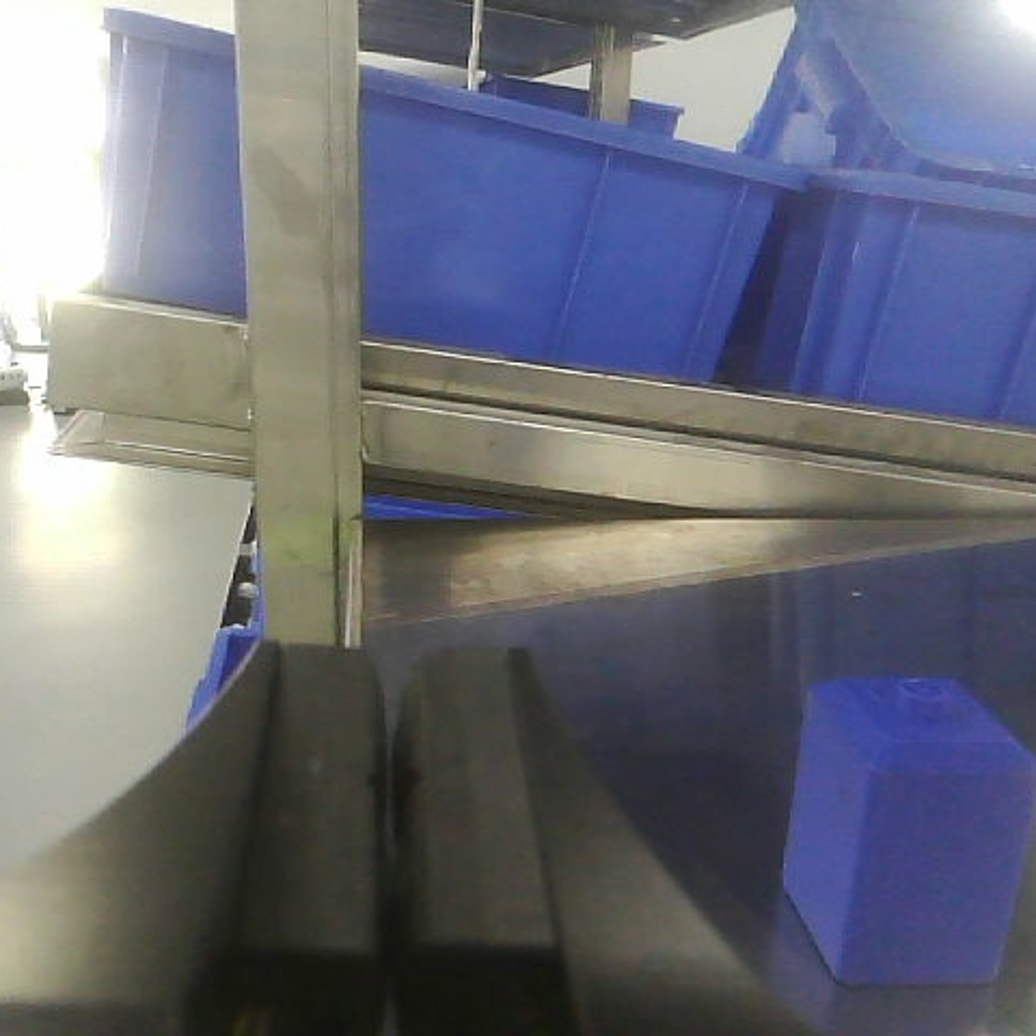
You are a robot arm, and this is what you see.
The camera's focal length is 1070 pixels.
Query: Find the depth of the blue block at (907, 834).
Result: roughly 27.6 cm
